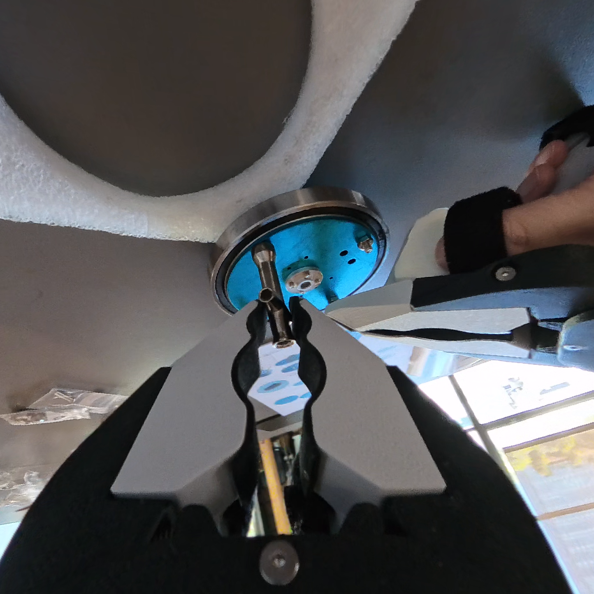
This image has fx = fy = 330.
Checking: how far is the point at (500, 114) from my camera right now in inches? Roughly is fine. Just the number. 6
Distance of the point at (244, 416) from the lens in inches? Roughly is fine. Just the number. 3
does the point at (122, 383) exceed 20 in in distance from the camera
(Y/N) N
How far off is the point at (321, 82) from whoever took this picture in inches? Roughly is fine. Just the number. 5
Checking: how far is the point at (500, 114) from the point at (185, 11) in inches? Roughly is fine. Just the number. 5
